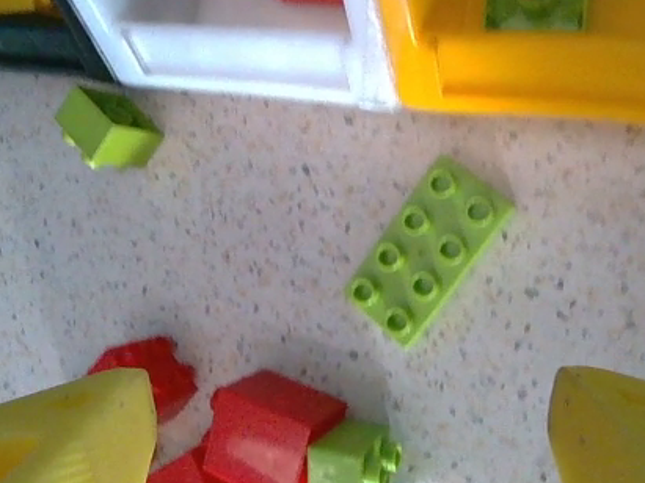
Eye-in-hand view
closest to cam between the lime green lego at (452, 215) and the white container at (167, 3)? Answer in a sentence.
Comparing how far the lime green lego at (452, 215) and the white container at (167, 3) are from the camera, the nearer is the lime green lego.
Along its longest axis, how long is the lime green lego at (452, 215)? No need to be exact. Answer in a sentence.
The real-world length of the lime green lego at (452, 215) comes to approximately 6 centimetres.
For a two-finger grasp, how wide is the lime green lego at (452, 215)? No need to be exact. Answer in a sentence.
Side to side, the width of the lime green lego at (452, 215) is about 3 centimetres.
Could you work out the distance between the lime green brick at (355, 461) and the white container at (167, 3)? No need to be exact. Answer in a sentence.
A string stretched from the lime green brick at (355, 461) to the white container at (167, 3) would measure 19 centimetres.
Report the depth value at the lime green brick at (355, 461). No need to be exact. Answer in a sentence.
The distance from the camera to the lime green brick at (355, 461) is 20 centimetres.
